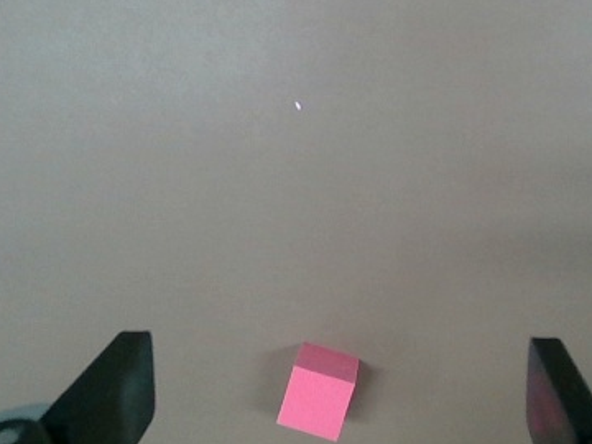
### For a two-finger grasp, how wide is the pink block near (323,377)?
around 5.7cm

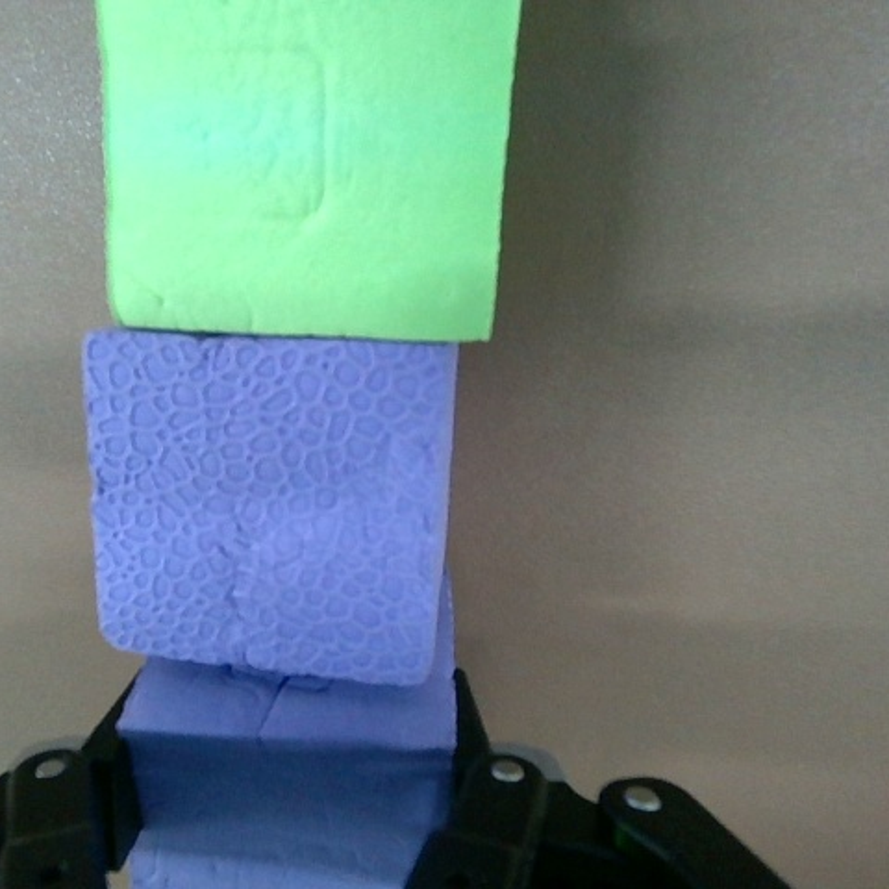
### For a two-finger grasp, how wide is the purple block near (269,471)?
around 5.8cm

